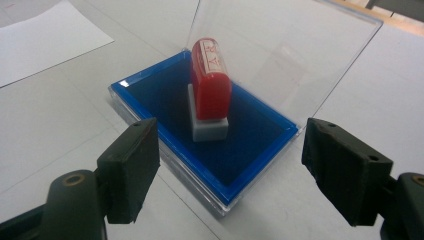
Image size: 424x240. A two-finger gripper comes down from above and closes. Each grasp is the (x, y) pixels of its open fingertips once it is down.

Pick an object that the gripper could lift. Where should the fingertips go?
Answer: [[177, 97], [235, 93]]

